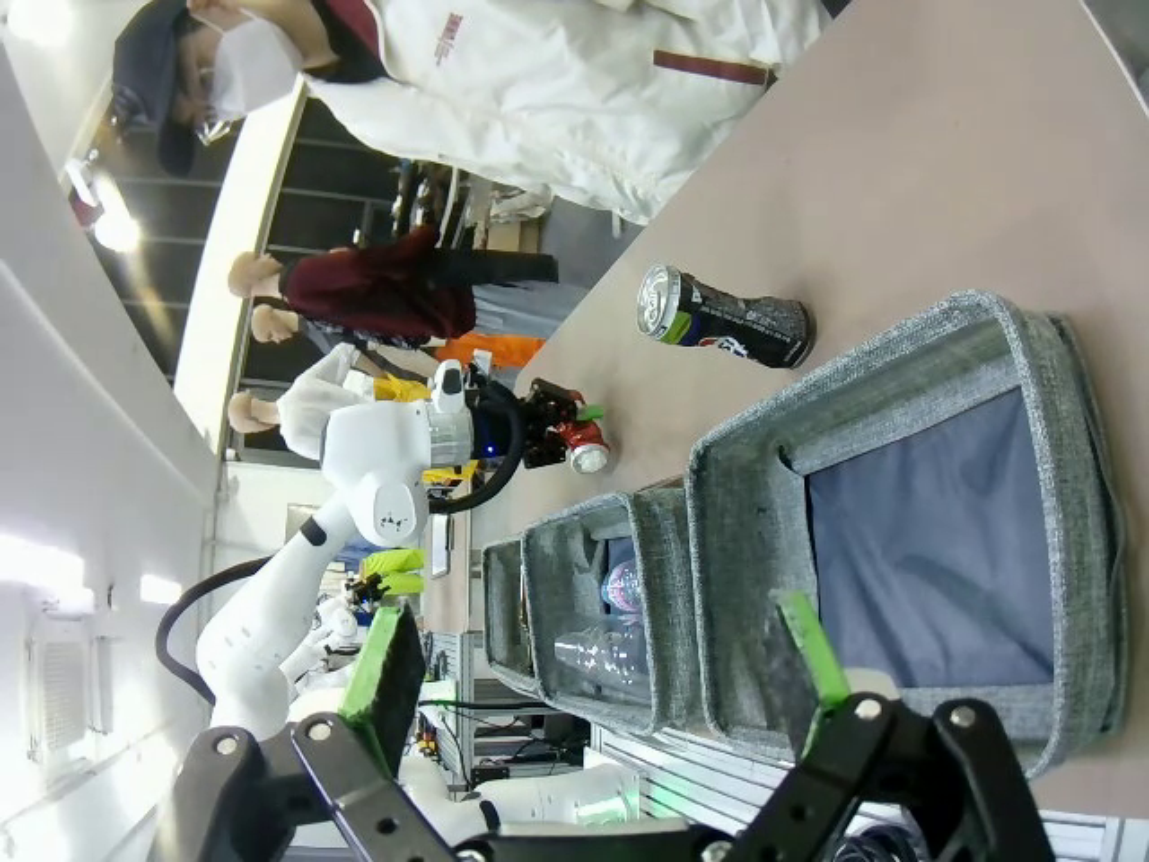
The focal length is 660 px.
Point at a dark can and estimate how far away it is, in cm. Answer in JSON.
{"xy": [727, 322], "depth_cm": 46.3}
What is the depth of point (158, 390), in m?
3.698
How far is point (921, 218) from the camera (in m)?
0.376
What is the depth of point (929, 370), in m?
0.333
